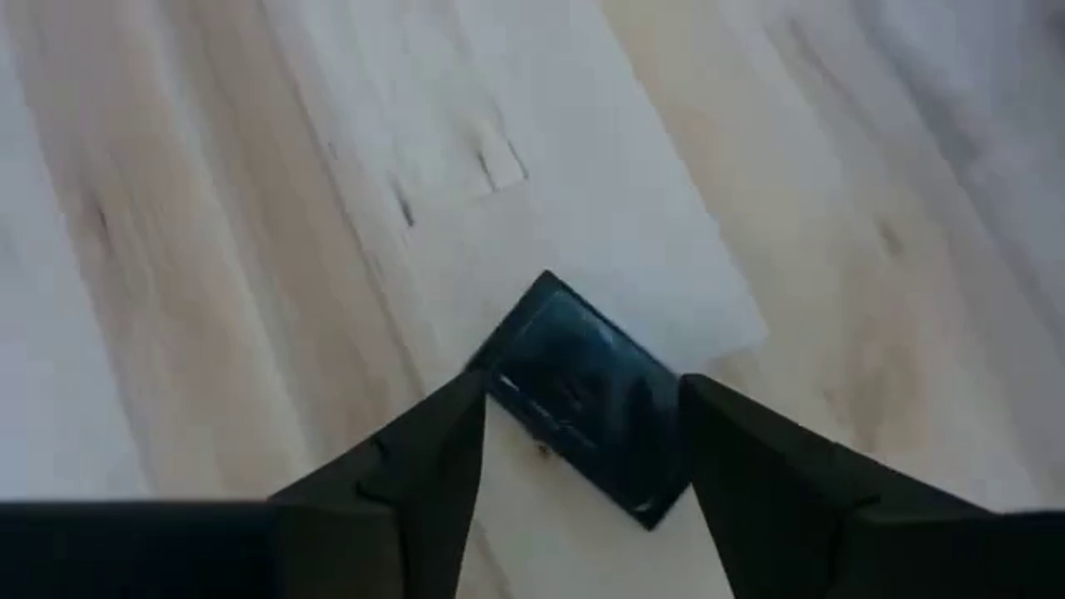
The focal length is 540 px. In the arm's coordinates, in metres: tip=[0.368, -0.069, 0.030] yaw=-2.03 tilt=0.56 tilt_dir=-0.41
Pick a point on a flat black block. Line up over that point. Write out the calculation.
Flat black block: at (586, 415)
Where the gripper would land: (579, 398)
Offset right in the image ≈ 0.002 m
Offset up in the image ≈ -0.004 m
Image right, in the arm's axes = (cos(yaw), sin(yaw)) = (cos(-2.03), sin(-2.03)) = (-0.443, -0.896)
Image up, in the arm's axes = (-sin(yaw), cos(yaw)) = (0.896, -0.443)
Move = offset right × image right + offset up × image up = 0.002 × (-0.443, -0.896) + (-0.004) × (0.896, -0.443) = (-0.004, 0.000) m
Goal = tip + move = (0.368, -0.069) + (-0.004, 0.000) = (0.364, -0.069) m
Length of the move = √((-0.004)² + 0.000²) = 0.004 m
Lined up already (within 0.02 m)? 0.004 < 0.02, so yes
